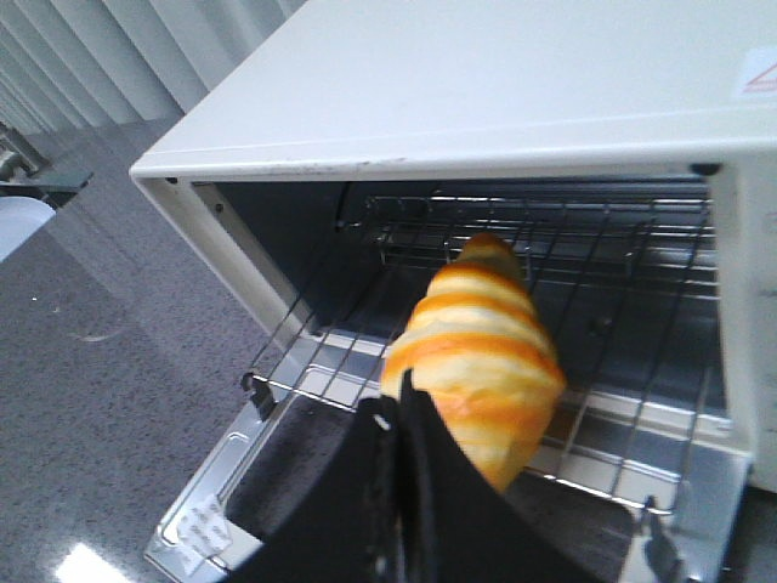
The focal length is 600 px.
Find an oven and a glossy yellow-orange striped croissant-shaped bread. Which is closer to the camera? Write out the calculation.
Oven: at (635, 213), depth ≈ 39.0 cm
Glossy yellow-orange striped croissant-shaped bread: at (476, 346), depth ≈ 24.5 cm
Depths: 24.5 < 39.0
Closer: glossy yellow-orange striped croissant-shaped bread
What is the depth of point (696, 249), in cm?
35.0
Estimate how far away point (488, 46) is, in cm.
24.4
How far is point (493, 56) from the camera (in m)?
0.236
